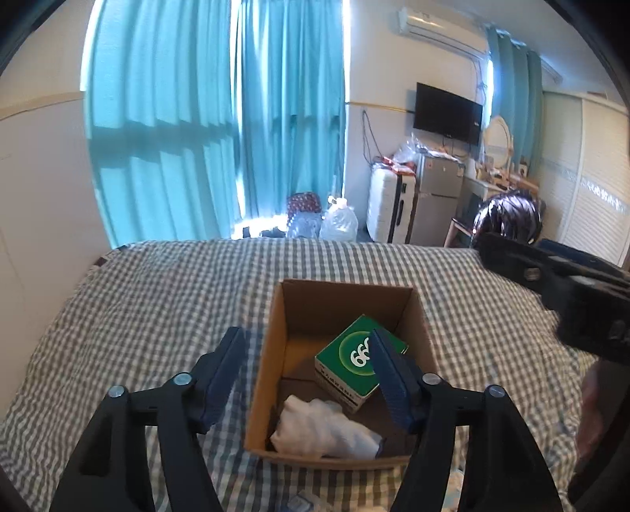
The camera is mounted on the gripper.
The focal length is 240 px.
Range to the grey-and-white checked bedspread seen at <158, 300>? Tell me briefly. The depth is 41.5 cm.
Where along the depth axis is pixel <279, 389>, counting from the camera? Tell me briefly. Approximately 30.1 cm.
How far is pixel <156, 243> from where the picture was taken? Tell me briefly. Roughly 58.3 cm.
